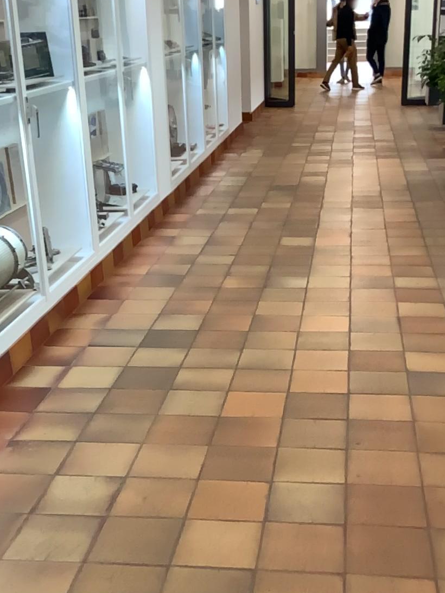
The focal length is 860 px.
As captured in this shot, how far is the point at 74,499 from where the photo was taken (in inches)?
111

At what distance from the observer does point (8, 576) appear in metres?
2.42

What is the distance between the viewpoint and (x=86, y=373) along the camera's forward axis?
12.6 ft

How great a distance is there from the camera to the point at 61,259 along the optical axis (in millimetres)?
4493

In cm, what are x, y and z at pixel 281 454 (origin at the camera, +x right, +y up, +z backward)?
(21, -57, -305)

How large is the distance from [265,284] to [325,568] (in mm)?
2719

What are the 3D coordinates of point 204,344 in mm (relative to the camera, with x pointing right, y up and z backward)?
(-88, -233, -4123)

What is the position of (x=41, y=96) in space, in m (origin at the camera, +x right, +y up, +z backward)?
(-0.84, 0.92, -4.12)

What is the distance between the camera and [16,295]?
156 inches

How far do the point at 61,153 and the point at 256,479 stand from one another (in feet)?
7.19

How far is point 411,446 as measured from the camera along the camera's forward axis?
3067 mm

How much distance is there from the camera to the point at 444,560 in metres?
2.40

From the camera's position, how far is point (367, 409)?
336 centimetres

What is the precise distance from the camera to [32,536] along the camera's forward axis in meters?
2.62
